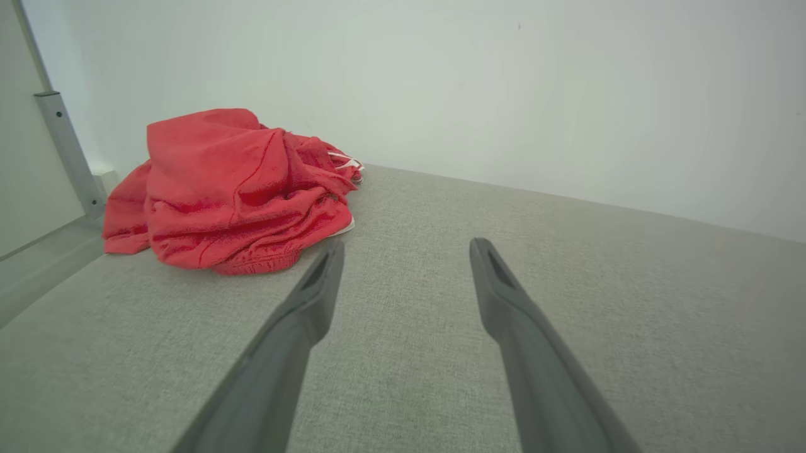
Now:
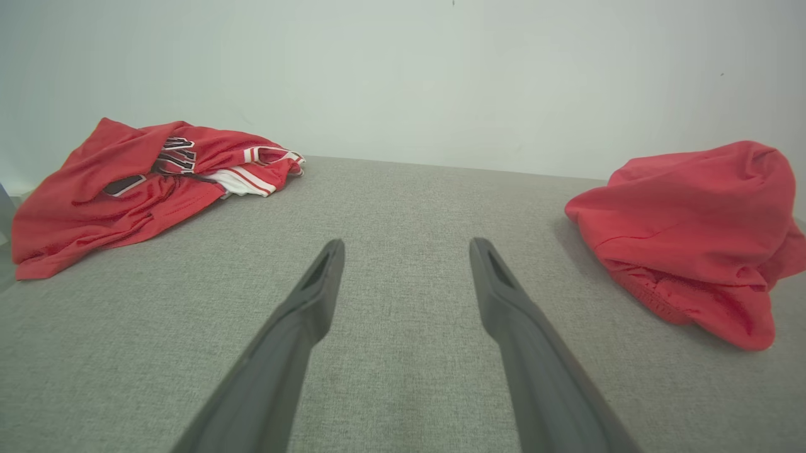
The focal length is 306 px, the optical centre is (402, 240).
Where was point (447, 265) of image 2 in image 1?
hidden
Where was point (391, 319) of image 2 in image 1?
[445, 332]
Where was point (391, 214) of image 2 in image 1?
[447, 229]
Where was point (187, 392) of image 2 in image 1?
hidden
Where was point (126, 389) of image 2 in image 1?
[202, 365]
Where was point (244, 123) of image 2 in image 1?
[306, 126]
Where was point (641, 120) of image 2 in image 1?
[706, 155]
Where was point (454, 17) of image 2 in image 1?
[520, 40]
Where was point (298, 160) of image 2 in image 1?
[359, 167]
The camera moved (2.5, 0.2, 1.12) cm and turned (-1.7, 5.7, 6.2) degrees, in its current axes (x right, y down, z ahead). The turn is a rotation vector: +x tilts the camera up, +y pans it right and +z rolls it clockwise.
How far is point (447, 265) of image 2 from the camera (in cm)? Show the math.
In image 1: hidden, so can't triangulate
Depth ≈ 27.4 cm
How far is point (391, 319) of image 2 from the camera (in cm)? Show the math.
In image 1: (445, 332)
Lens distortion: small
With the camera's turn undone = (445, 332) rotated by (1.7, -5.7, -6.2) degrees = (423, 318)
Disparity in x = 423 - 391 = 32 px
Pixels from centre = 423 - 402 = 21 px
Depth = (focal length · move right - pixels from centre · move ahead) / disparity = (306 · 2.5 - 21 · 1.12) / 32 = (765 - 23.52) / 32 = 741.48 / 32 = 23.2 cm
